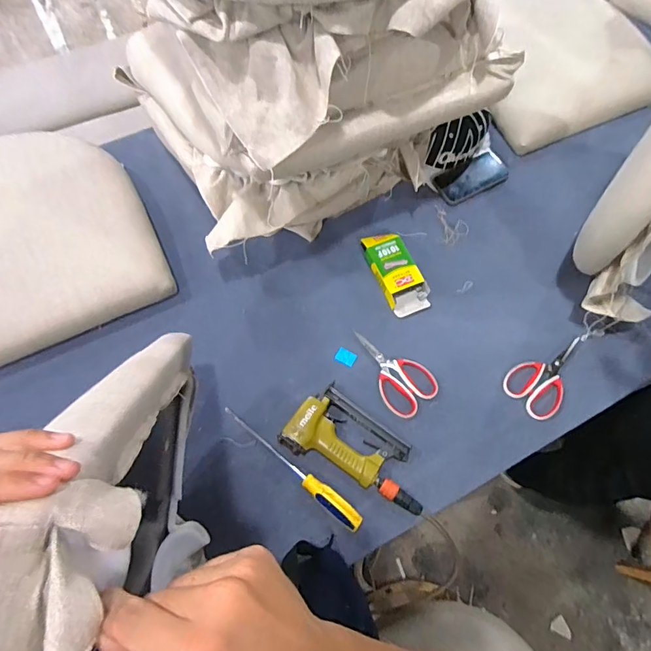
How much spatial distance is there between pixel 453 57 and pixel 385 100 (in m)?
0.118

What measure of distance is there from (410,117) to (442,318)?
370 mm

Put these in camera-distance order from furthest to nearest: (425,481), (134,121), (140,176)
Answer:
(134,121) > (140,176) > (425,481)

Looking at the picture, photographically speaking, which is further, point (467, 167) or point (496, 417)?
point (467, 167)

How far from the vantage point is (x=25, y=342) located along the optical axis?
76.2 cm

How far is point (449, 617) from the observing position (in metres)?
0.809

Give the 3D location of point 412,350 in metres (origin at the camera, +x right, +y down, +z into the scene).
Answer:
(0.164, 0.047, 0.802)

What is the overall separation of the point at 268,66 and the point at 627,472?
914 millimetres

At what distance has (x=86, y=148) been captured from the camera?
873 millimetres

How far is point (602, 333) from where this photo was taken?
32.12 inches

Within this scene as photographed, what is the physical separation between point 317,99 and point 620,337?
714 mm

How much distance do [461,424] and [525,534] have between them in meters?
0.907

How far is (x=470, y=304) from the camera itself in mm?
845

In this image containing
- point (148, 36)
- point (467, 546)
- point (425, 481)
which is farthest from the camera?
point (467, 546)

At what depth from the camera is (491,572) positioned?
1339 mm

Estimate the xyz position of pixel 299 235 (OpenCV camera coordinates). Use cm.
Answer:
(-5.5, -18.6, 87.5)

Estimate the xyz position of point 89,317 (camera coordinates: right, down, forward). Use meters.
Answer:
(-0.437, -0.014, 0.784)

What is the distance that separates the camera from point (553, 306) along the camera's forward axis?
0.845 m

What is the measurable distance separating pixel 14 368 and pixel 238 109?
0.624 metres

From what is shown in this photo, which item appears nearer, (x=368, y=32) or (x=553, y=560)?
(x=368, y=32)

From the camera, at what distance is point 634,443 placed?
0.763m

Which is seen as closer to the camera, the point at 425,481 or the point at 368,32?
the point at 368,32

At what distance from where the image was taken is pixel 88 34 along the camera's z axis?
2.124m
